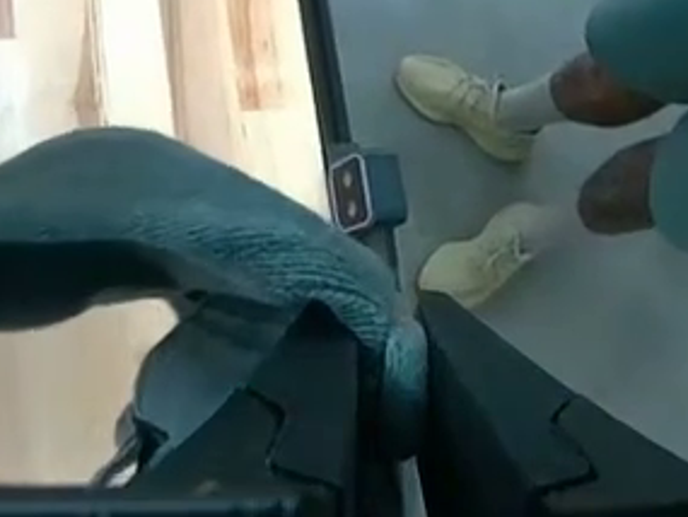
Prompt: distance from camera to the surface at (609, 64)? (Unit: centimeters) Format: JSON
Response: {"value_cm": 111.0}

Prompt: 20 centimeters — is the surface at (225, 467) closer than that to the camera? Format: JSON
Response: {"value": true}

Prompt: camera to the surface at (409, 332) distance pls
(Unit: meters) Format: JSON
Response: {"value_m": 0.094}

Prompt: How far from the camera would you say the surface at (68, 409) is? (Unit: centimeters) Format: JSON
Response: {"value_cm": 42.9}

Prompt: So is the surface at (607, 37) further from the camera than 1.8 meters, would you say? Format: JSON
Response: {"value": false}

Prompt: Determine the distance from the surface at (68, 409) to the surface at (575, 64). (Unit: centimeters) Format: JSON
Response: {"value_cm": 105.3}

